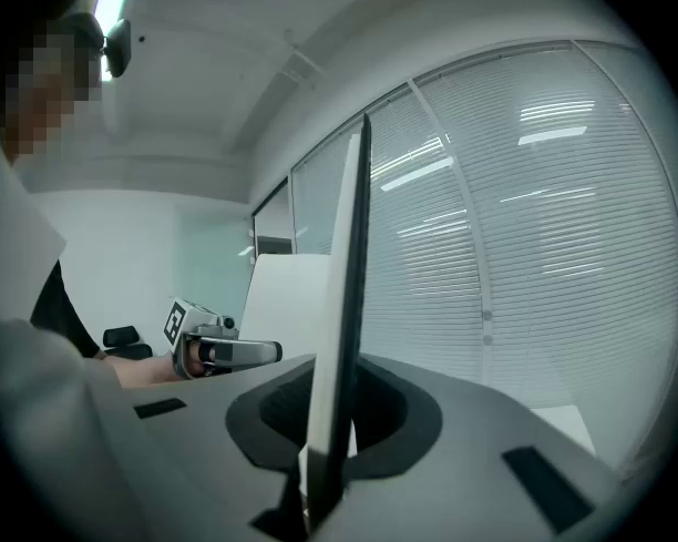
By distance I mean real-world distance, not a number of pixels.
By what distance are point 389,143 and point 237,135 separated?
2.212 metres

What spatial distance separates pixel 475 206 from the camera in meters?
0.549

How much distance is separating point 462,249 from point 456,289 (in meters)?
0.168

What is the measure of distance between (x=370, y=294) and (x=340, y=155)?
94.8cm

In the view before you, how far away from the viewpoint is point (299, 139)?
1.257 meters

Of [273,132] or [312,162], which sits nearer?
[312,162]

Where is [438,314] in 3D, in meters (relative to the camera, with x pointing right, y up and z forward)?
(0.439, -0.193, 0.672)

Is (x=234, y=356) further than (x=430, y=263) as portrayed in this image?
No

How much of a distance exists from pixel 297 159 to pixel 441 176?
3.814ft

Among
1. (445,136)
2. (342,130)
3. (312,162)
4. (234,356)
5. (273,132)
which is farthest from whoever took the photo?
(273,132)

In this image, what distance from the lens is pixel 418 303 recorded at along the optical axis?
2.403 ft

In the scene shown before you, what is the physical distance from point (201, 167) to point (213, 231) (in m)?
0.899

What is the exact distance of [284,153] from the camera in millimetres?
1417

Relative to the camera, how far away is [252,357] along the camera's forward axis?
161 mm

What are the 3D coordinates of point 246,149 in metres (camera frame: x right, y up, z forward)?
(-1.356, 1.790, 1.929)

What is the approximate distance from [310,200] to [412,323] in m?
1.086

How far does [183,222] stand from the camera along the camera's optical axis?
1.431 meters

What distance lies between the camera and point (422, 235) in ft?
2.349

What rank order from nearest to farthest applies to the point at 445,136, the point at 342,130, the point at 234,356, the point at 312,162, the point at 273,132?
the point at 234,356 < the point at 445,136 < the point at 342,130 < the point at 312,162 < the point at 273,132

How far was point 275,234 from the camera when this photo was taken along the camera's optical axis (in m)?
1.821

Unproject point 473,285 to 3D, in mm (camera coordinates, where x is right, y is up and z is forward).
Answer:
(546, -61, 575)

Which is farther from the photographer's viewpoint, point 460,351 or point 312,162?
point 312,162

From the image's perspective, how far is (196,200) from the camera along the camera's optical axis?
5.018ft
